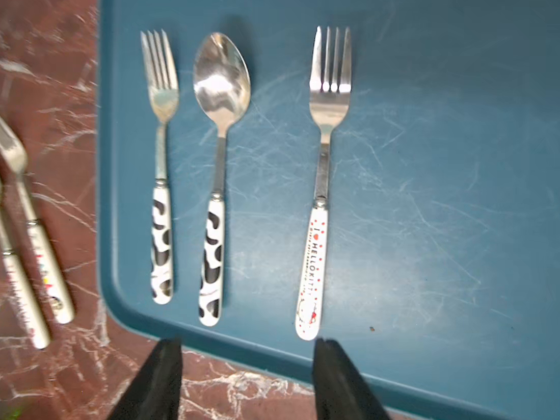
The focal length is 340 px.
**Question:** Where is the tray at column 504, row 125 vertically relative to where my hand is pointing, in the wrist camera image? Measure in cm. Positive means down.
**Answer:** -2

**Question:** Fingertips to the fork: how far? Measure in cm.
**Answer:** 14

**Question:** what sideways move puts the gripper in line with the tray? Measure in cm. Use signs: + is left.
**Answer:** -14

**Question:** If the hand keeps moving straight where it points, how far until the fingertips are level with the tray? Measure in cm.
**Answer:** 11

